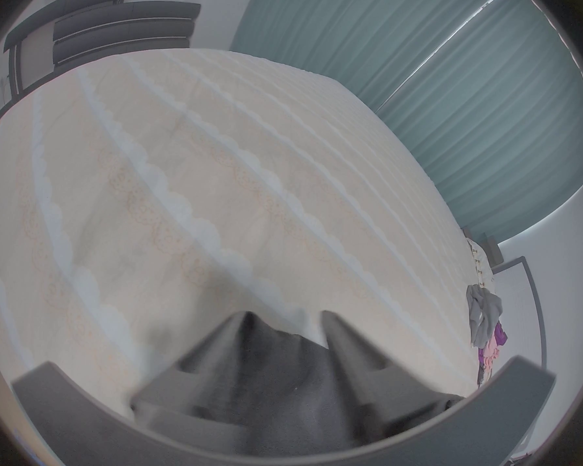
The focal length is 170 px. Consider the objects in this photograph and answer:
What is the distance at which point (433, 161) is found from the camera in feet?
3.470

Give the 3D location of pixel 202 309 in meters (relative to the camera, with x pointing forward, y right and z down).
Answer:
(0.086, -0.051, 0.045)

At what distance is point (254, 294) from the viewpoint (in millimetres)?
105

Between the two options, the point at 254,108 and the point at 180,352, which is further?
the point at 254,108

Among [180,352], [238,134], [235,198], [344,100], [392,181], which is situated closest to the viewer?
[180,352]

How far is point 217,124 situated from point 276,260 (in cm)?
15.1

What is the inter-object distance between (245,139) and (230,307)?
0.513ft

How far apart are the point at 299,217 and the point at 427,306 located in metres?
0.254

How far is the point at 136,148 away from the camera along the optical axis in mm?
95

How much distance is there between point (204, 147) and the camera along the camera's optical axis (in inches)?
5.08

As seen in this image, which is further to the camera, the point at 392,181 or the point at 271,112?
the point at 392,181

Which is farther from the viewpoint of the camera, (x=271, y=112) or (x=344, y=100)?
(x=344, y=100)

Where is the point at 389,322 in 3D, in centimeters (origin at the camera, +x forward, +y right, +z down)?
(15.7, 10.7, 9.7)

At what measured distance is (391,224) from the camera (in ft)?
0.803

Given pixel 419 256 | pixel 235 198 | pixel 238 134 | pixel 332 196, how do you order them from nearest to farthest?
pixel 235 198 < pixel 238 134 < pixel 332 196 < pixel 419 256

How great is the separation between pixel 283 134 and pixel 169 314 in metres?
0.219

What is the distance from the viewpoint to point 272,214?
13.8 centimetres

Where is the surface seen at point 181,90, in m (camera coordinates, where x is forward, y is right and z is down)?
(0.144, -0.134, -0.177)

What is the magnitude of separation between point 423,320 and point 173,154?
0.356 meters

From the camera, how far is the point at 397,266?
8.09 inches

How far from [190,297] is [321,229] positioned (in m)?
0.121

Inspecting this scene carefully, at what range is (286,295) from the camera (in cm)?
11.6

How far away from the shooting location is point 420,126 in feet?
3.162
